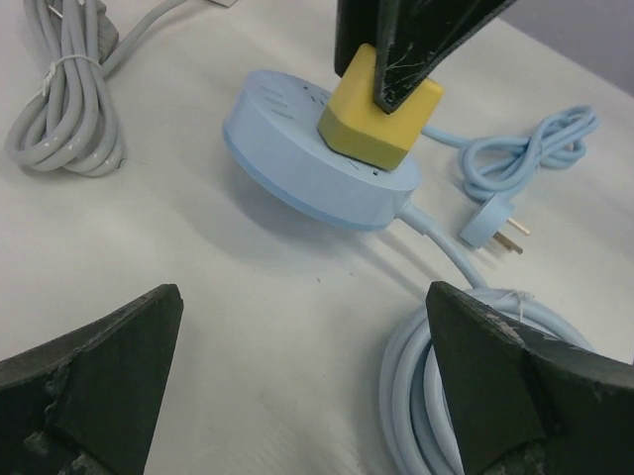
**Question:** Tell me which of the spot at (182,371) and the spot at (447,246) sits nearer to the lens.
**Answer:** The spot at (182,371) is the nearer one.

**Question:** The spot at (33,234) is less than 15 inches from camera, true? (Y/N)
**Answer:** Y

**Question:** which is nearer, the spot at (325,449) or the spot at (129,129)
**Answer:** the spot at (325,449)

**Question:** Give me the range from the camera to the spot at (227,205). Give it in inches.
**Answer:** Roughly 10 inches.

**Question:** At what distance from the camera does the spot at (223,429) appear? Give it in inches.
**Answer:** Close to 7 inches.

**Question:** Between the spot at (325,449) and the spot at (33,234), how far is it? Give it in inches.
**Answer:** Approximately 7 inches.

